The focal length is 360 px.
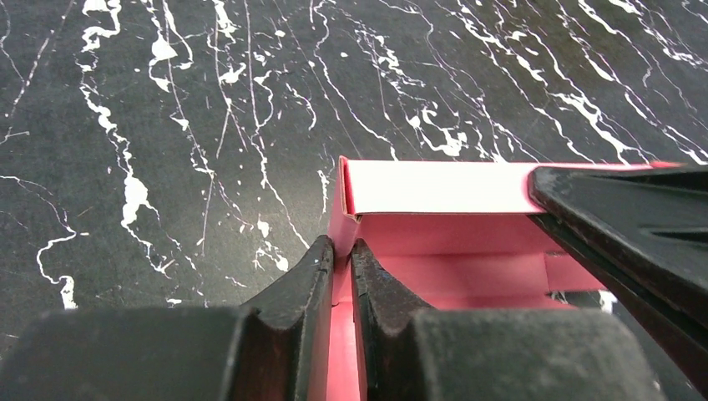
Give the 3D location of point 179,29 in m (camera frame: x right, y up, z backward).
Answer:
(-0.115, 0.119, -0.245)

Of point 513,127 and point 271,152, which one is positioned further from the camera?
point 513,127

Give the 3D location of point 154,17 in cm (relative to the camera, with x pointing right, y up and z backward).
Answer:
(-13.3, 12.9, -24.6)

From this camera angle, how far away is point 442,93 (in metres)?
0.262

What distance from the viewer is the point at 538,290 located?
197mm

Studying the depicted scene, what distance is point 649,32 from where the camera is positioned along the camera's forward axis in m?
0.353

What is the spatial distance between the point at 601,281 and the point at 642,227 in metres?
0.020

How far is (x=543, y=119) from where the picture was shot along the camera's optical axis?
0.267 meters

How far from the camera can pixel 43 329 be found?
3.2 cm

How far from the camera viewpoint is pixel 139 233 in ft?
0.583

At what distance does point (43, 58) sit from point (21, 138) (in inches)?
2.36

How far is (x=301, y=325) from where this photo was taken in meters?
0.064

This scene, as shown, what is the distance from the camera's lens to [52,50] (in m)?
0.219

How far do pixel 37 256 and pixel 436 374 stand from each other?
0.659ft

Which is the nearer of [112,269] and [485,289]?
[112,269]

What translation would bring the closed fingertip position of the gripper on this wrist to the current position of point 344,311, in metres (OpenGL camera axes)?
(0.001, -0.035, -0.027)

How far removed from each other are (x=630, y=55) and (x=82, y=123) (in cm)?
43.9

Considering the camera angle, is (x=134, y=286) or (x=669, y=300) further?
(x=134, y=286)

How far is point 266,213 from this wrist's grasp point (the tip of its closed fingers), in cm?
6.2

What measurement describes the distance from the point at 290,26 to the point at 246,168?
128 mm

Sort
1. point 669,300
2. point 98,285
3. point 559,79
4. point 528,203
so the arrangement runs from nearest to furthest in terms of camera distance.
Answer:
point 669,300, point 528,203, point 98,285, point 559,79

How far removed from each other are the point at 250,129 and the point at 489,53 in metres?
0.205

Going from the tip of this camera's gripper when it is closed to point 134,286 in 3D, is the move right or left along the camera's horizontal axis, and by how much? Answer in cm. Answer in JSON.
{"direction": "left", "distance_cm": 9.7}

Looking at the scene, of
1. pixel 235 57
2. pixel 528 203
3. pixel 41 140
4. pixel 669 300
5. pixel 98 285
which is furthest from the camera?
pixel 235 57

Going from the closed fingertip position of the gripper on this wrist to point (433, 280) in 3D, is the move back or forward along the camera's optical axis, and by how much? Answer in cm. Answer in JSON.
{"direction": "forward", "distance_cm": 4.0}

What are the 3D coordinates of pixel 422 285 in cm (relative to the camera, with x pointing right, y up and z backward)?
(3.9, -4.2, -18.8)

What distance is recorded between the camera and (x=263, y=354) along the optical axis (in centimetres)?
4.5
